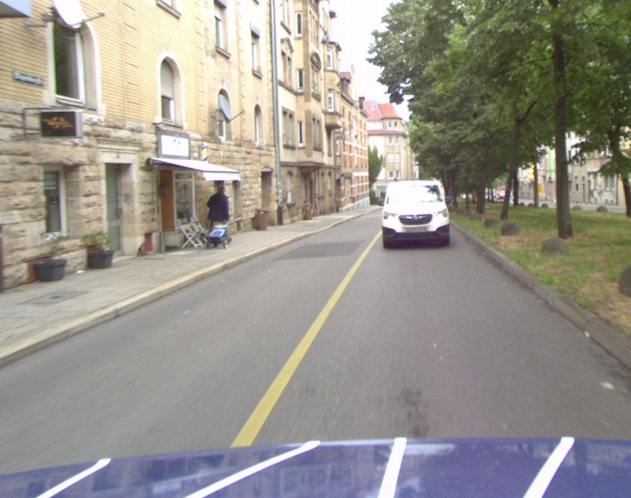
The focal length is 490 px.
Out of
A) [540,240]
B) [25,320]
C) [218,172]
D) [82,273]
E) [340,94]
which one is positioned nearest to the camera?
[25,320]

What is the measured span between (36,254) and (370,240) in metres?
9.48

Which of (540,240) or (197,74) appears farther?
(197,74)

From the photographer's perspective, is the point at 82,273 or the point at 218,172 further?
the point at 218,172

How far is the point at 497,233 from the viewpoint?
13.4 metres

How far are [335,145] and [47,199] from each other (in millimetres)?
30789

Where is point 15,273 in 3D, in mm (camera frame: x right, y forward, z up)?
(-4895, 9436, -343)

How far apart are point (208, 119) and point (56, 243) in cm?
801

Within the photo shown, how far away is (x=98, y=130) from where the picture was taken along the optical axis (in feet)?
37.2

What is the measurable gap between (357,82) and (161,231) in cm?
4280

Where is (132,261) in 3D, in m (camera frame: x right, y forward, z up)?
(-3.95, 12.09, -0.21)

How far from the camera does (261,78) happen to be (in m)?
22.2

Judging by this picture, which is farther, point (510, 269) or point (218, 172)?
point (218, 172)

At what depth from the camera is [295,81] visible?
27414mm

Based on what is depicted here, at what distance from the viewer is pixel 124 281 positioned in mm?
10381

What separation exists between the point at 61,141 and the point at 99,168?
2.47 m

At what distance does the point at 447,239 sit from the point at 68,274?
32.8ft

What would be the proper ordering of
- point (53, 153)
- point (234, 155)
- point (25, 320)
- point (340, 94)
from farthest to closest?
1. point (340, 94)
2. point (234, 155)
3. point (53, 153)
4. point (25, 320)

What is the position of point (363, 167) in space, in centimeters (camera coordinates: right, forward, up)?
(584, 5675, 953)

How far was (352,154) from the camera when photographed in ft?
165

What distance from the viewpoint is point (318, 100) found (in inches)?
1171

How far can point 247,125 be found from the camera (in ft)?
67.2

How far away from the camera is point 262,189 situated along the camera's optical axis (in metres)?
22.5
